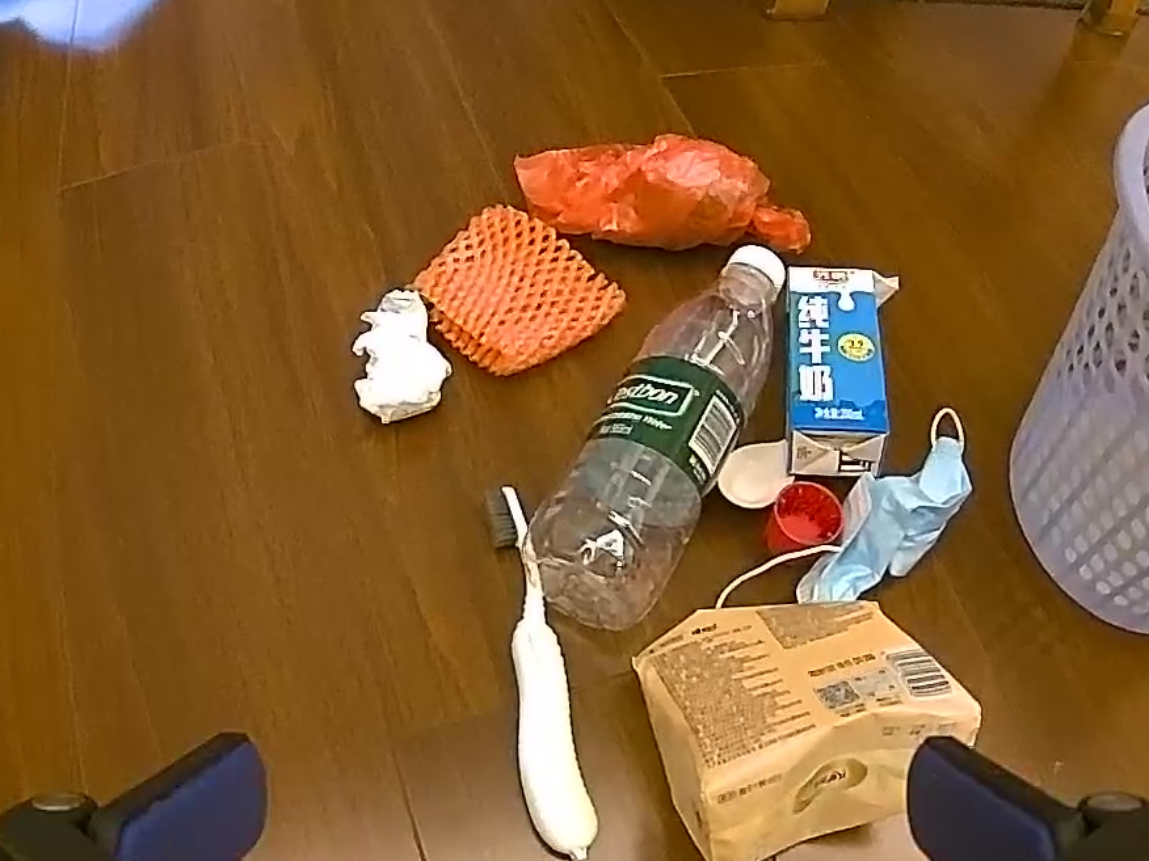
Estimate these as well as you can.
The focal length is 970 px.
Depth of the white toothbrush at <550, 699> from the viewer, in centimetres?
41.2 centimetres.
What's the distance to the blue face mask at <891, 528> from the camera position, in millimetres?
434 millimetres.
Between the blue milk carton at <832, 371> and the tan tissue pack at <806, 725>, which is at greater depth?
The blue milk carton.
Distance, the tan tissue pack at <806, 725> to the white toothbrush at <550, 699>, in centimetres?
11.9 centimetres.
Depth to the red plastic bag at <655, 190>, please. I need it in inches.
20.2 inches.
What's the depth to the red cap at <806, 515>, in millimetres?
476 millimetres.
